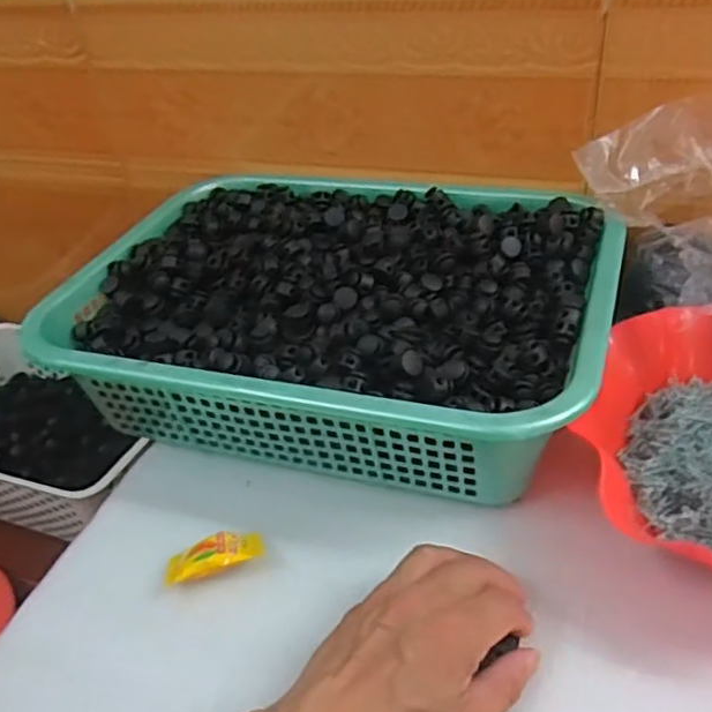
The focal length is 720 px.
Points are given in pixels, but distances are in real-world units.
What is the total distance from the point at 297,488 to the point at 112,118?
1.410 feet

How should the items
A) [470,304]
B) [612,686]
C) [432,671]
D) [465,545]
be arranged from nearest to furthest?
[432,671]
[612,686]
[465,545]
[470,304]

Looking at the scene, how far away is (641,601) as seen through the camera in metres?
0.401

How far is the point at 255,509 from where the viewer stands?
480mm

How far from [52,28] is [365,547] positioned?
1.790ft

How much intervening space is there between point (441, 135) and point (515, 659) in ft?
1.339

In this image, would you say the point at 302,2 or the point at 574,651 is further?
the point at 302,2

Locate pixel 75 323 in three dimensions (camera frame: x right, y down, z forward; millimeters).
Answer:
(-208, -24, 537)

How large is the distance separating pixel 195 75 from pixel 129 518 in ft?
1.297

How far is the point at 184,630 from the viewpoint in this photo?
413mm

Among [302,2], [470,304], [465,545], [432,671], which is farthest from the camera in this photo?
[302,2]

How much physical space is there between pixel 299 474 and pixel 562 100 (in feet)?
1.123

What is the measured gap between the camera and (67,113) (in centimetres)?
72.2

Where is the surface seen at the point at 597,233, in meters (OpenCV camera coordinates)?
(0.181, -0.092, 0.541)

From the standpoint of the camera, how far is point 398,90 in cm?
59.2

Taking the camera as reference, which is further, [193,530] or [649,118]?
[649,118]

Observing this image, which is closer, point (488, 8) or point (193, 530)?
point (193, 530)

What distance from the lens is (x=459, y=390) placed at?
1.389 feet

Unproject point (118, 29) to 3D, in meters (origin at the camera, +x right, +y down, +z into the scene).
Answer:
(-0.211, -0.290, 0.651)

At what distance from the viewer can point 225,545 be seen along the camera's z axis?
0.437m

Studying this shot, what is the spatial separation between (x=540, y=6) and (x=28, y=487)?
0.613m

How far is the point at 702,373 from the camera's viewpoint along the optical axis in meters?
0.493

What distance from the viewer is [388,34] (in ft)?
1.863
